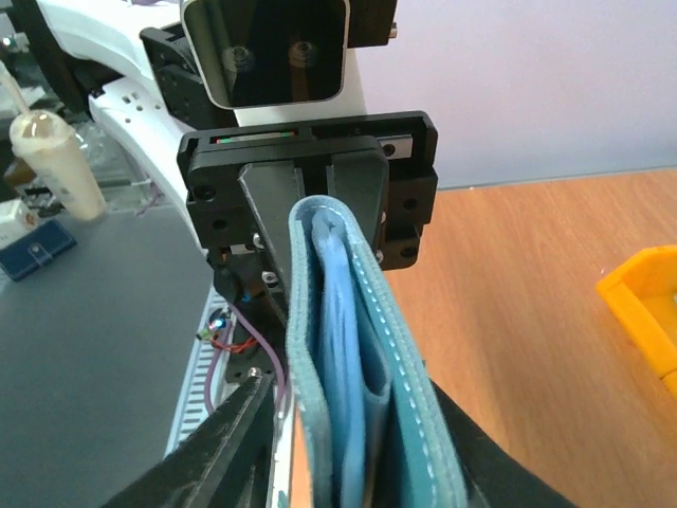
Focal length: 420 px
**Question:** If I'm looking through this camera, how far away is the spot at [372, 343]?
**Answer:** around 77 millimetres

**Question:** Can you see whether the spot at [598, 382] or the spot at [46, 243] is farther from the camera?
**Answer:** the spot at [46, 243]

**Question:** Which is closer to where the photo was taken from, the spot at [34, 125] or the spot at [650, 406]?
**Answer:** the spot at [650, 406]

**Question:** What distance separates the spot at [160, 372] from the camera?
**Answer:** around 494 millimetres

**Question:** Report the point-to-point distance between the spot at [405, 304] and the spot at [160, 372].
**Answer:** around 310 millimetres

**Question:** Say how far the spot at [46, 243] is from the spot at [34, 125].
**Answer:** around 184 millimetres

